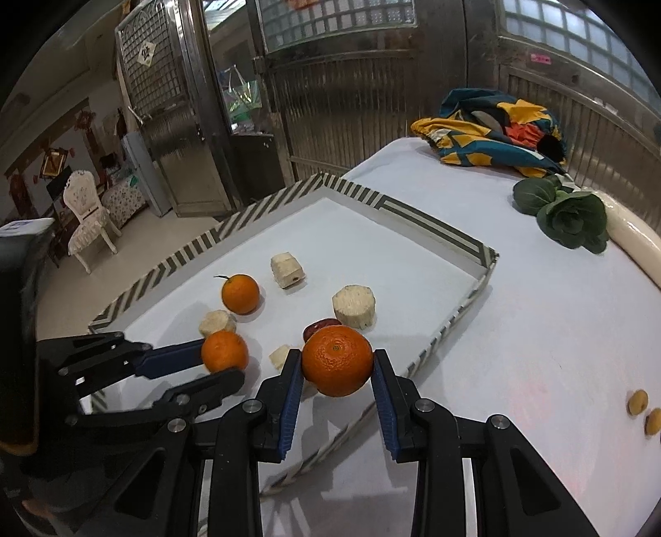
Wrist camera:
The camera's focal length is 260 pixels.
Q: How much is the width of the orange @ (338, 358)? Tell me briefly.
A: It measures about 0.032 m.
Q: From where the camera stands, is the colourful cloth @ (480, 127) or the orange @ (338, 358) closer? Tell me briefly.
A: The orange is in front.
